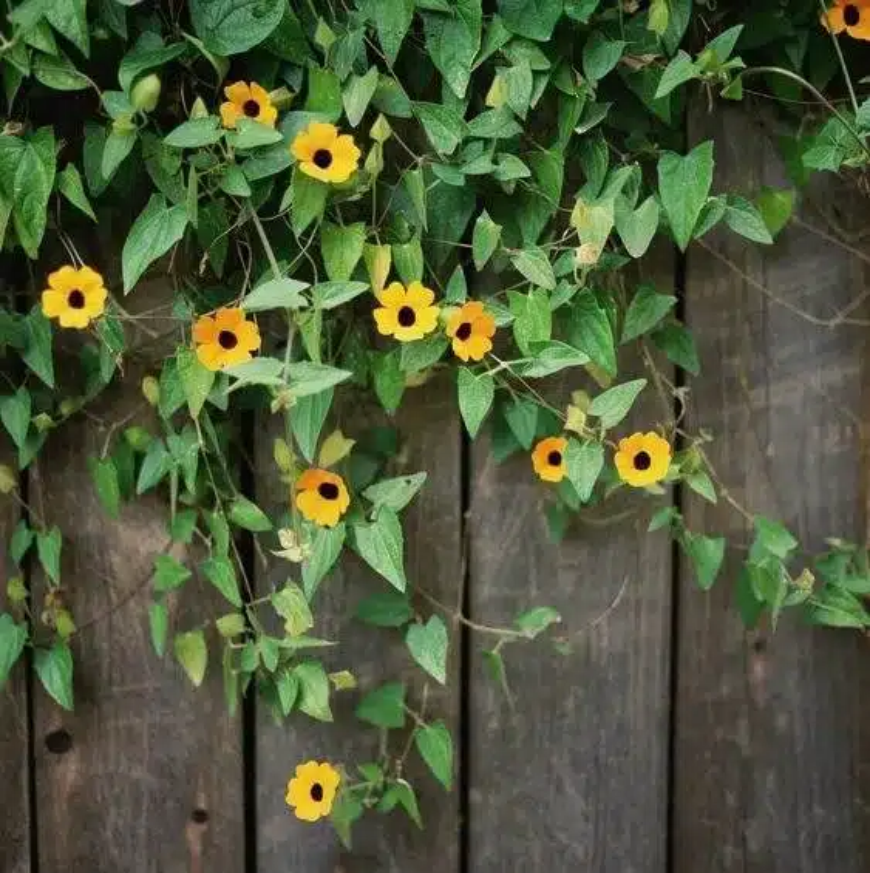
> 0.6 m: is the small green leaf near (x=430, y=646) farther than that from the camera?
yes
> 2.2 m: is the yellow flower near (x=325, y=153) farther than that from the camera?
no
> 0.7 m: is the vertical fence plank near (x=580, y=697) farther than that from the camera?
yes
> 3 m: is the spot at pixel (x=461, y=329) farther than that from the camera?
no
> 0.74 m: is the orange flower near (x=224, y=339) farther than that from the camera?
yes
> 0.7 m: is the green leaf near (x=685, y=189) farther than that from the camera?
yes
